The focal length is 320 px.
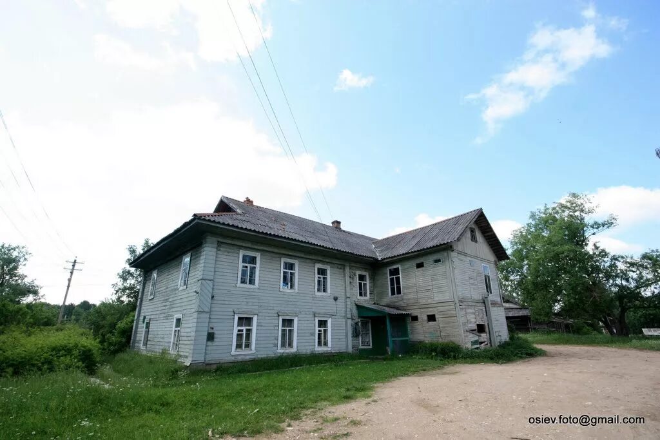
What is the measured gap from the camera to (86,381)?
8688mm

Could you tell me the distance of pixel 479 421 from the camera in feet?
18.7

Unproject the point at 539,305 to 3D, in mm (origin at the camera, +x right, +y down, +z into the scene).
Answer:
(19340, 7843, 29438)

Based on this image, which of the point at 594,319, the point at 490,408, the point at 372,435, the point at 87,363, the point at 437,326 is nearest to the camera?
the point at 372,435

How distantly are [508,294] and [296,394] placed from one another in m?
42.4

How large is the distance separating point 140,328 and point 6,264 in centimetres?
4200

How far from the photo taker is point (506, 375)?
1070 cm

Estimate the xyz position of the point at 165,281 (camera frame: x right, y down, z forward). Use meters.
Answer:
(-8.44, 3.19, 16.44)

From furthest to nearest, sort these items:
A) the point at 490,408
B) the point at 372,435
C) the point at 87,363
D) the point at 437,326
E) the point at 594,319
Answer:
the point at 594,319 → the point at 437,326 → the point at 87,363 → the point at 490,408 → the point at 372,435

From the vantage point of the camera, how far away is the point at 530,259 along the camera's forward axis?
107ft

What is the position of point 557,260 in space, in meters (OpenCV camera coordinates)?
(20.72, 3.70, 29.12)

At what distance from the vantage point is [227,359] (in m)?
12.3

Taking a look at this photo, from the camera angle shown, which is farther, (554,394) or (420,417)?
(554,394)

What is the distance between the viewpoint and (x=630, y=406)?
633 centimetres

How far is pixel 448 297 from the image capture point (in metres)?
16.7

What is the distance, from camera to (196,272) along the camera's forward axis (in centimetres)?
1309

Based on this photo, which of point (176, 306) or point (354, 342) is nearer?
point (176, 306)

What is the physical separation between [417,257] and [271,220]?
8618 mm

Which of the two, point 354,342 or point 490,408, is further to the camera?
point 354,342

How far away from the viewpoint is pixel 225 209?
17.8m

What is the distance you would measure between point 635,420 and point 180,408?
8705mm

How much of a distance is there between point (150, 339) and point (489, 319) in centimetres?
1841

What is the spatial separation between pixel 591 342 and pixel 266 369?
26.0 m
